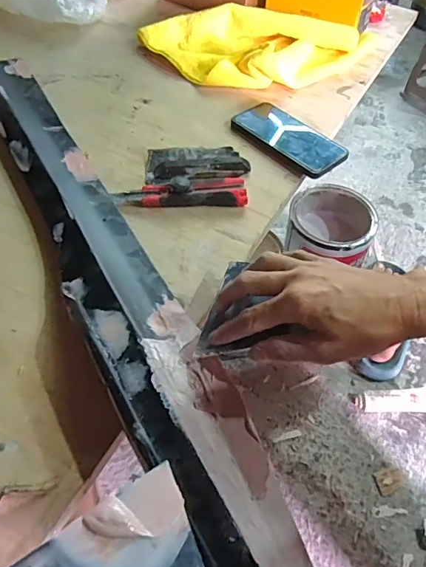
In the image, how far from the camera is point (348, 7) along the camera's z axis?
0.747 metres

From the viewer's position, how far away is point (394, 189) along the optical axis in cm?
112.3

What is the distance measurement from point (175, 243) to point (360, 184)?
0.808 metres

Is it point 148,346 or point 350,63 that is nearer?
point 148,346

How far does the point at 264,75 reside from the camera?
663 mm

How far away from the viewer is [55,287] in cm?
44.0

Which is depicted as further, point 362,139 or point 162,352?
point 362,139

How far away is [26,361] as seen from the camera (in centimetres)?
41.2

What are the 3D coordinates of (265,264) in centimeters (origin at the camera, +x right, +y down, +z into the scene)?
(4.4, -1.7, 36.3)

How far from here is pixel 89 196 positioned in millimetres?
519

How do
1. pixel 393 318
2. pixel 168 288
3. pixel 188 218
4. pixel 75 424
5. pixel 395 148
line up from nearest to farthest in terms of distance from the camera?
pixel 393 318 < pixel 75 424 < pixel 168 288 < pixel 188 218 < pixel 395 148

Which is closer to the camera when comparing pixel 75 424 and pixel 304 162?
pixel 75 424

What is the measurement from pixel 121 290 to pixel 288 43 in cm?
57.8

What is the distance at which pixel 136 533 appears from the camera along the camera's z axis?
0.838 ft

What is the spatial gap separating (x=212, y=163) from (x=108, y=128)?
0.168 meters

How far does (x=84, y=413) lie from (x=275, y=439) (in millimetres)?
464

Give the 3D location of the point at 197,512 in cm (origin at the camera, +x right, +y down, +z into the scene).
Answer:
(-0.9, 15.3, 31.7)

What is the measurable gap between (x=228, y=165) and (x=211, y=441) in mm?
340

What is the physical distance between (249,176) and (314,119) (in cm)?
17.7

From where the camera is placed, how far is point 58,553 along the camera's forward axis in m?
0.245

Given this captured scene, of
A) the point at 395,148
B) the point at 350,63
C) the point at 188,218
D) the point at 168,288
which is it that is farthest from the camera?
the point at 395,148

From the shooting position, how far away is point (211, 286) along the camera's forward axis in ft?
1.513

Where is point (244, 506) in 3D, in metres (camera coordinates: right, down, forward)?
(0.023, 0.153, 0.320)
